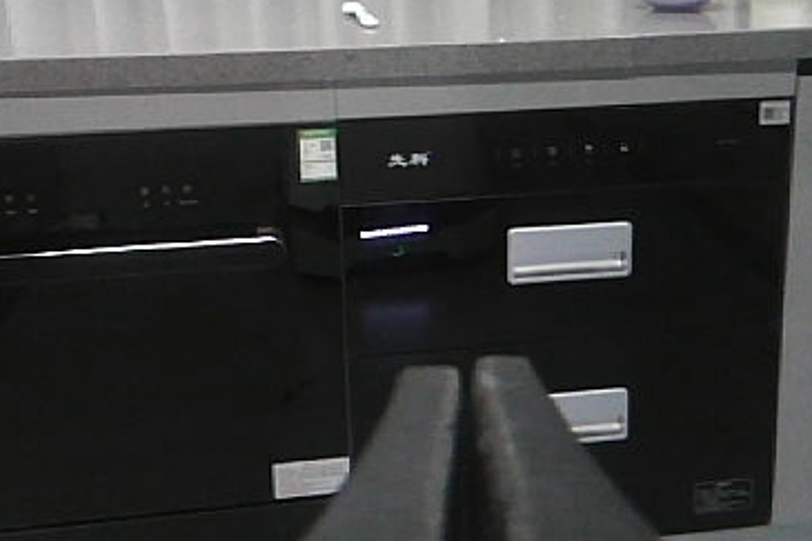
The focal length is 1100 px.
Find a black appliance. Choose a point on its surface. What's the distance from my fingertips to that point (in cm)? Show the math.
Where the fingertips would meet: at (461, 432), depth ≈ 12.0 cm
Black appliance: at (599, 243), depth ≈ 141.8 cm
Ahead = object depth - fingertip depth = 141.8 - 12.0 = 129.8 cm
Right of the fingertips ≈ 18.0 cm
Down from the fingertips ≈ 8.2 cm
Straight-line distance = √(ahead² + right² + down²) = √(129.8² + 18.0² + 8.2²) = 131.3 cm
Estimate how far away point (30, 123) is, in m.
1.26
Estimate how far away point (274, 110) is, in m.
1.30
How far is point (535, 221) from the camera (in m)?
1.39
